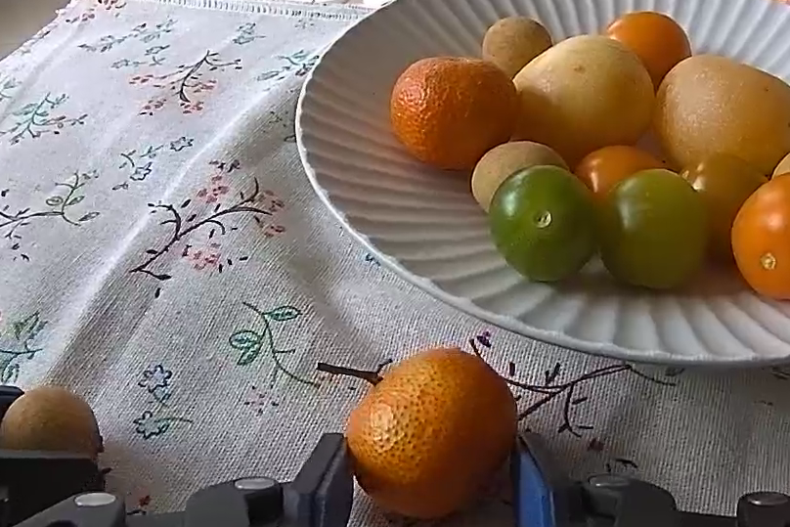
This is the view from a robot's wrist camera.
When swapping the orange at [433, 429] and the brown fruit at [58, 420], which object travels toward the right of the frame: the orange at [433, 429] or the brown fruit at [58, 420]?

The brown fruit

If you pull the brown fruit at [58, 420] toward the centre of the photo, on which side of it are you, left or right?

Right

